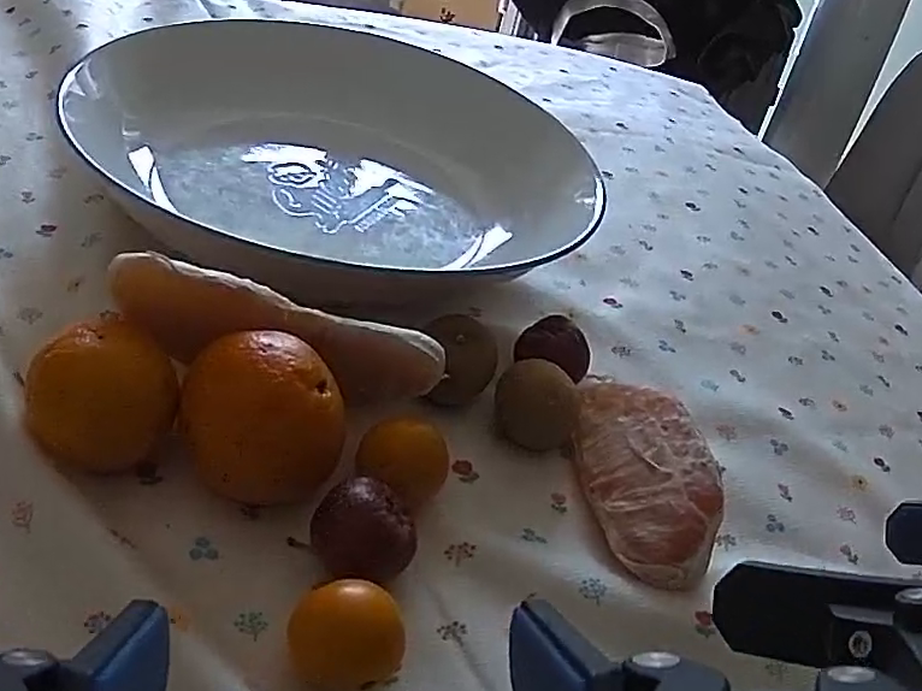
Cutting a strip off one side of this photo to lose the small orange fruit near (102, 388) but keep the dark wrinkled fruit near (364, 529), which side should I cut, right or left?
Left.
In a mirrored, selfie-style preview of this shot, which way from the dark wrinkled fruit near (364, 529) is the small orange fruit near (102, 388): right or left?
Right.
With y measured upward from the image's bottom edge, is the y of the dark wrinkled fruit near (364, 529) less than the y of the small orange fruit near (102, 388)?
Yes.
